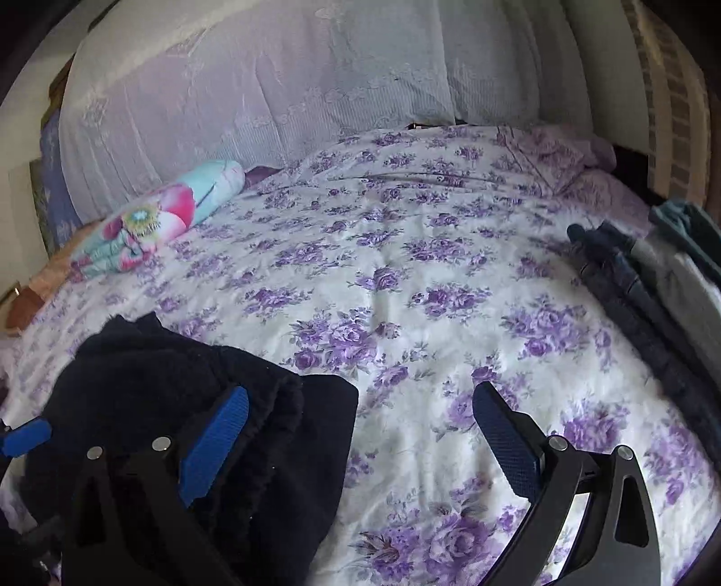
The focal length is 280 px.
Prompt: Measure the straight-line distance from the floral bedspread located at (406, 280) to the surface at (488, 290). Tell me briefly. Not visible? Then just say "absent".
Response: About 7.8 cm, straight-line.

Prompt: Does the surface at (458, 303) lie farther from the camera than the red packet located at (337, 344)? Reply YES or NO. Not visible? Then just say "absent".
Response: absent

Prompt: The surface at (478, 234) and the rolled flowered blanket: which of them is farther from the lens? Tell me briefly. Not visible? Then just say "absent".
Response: The rolled flowered blanket lies farther out.

